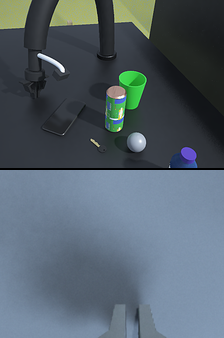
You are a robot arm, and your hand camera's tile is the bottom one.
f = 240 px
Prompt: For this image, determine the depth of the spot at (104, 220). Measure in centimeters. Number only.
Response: 11.4

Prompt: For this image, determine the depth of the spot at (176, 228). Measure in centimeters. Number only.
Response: 12.4

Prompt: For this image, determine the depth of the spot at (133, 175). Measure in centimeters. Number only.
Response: 10.8

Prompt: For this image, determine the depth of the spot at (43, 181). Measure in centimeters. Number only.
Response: 10.1

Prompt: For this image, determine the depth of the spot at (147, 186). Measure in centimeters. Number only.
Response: 11.1

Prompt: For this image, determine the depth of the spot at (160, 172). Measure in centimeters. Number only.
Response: 10.9

